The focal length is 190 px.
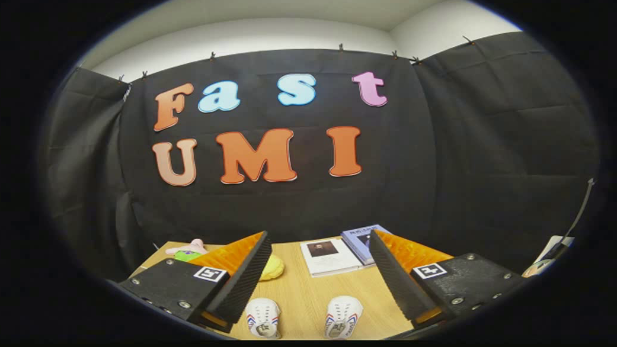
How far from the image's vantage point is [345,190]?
1.004m

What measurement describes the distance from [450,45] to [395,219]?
179.9 cm

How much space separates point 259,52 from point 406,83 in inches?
38.21

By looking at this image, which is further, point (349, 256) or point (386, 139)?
point (386, 139)

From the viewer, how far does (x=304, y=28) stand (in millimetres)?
1379

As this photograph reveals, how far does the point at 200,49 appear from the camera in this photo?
1212mm

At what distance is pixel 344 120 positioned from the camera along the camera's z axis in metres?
0.992

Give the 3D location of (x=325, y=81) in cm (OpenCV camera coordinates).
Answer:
(8.6, -58.9, 96.9)

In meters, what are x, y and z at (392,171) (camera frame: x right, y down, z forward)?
(0.476, -0.011, 1.038)

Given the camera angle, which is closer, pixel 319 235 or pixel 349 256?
pixel 349 256

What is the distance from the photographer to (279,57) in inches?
36.61

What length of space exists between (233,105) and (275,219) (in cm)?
71.6

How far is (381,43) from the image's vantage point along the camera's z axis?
152.8cm

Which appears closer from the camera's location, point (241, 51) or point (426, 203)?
point (426, 203)

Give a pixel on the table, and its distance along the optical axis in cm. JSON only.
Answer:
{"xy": [302, 295], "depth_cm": 52.5}

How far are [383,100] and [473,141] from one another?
24.99 inches

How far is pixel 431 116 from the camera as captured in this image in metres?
1.080

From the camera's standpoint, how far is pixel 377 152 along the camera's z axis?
3.361ft
